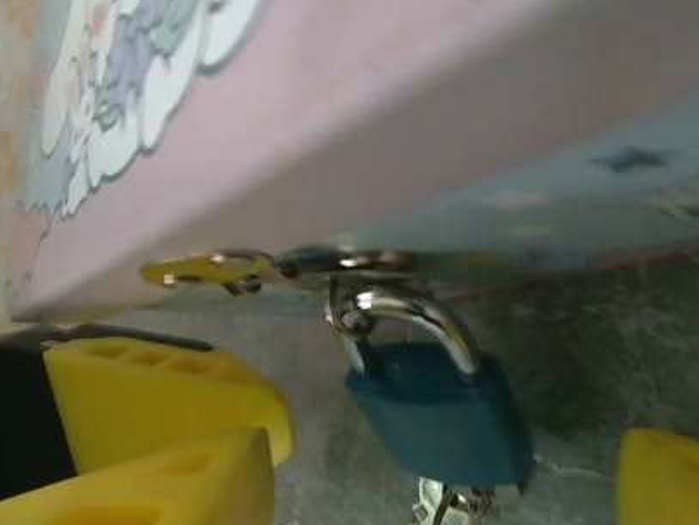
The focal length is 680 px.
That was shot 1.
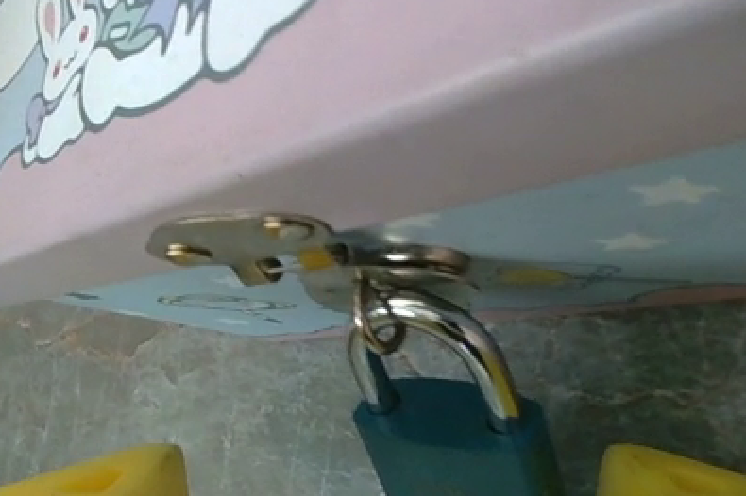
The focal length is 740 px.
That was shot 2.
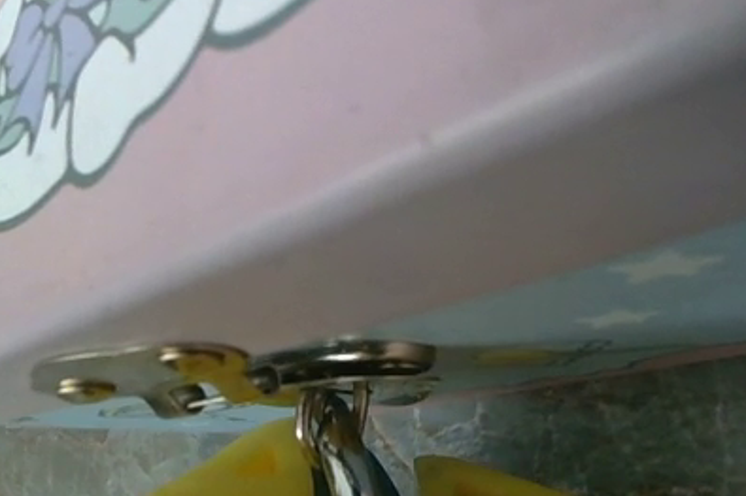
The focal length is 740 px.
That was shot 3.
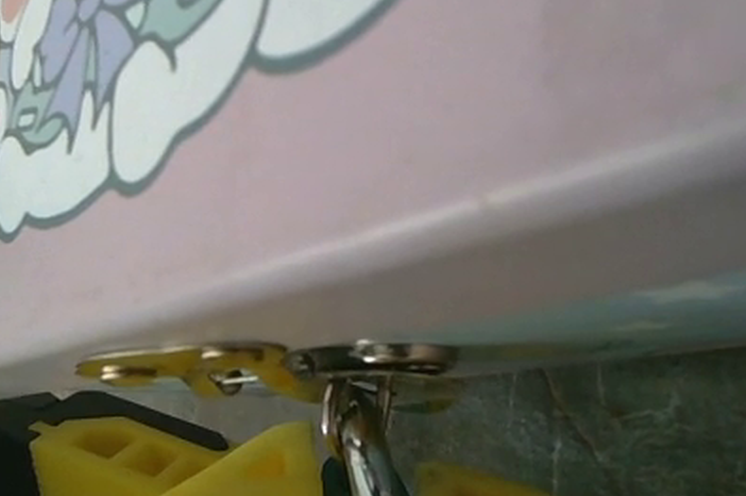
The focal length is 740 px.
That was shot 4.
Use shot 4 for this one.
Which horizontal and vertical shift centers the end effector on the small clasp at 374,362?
0 centimeters left, 3 centimeters up
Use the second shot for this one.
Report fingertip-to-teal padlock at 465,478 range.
1 centimeter
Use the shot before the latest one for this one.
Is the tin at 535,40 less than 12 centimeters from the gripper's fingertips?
Yes
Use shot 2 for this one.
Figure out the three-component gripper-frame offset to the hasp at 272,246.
1 centimeter left, 4 centimeters up, 1 centimeter back
